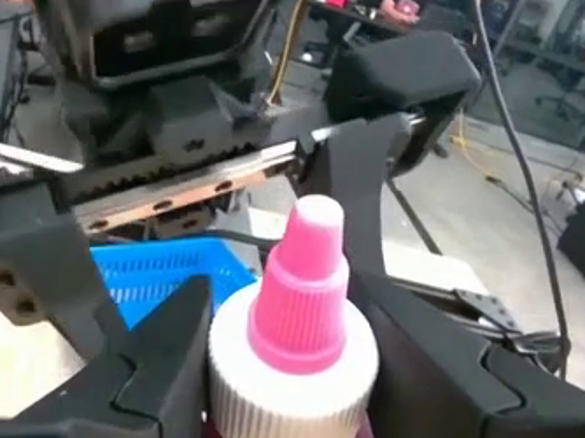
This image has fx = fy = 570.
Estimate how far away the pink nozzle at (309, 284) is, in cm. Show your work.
Physical span ≈ 1.2 cm
Edge pixels: (262, 282), (346, 287)
Span in the image = √((346 - 262)² + (287 - 282)²) = 84 px
Distance from the camera = focal length × physical span / span in the image = 570 × 1.2 / 84 = 8.1 cm
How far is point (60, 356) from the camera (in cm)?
40.8
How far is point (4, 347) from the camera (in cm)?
39.9
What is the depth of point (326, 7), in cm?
370.6
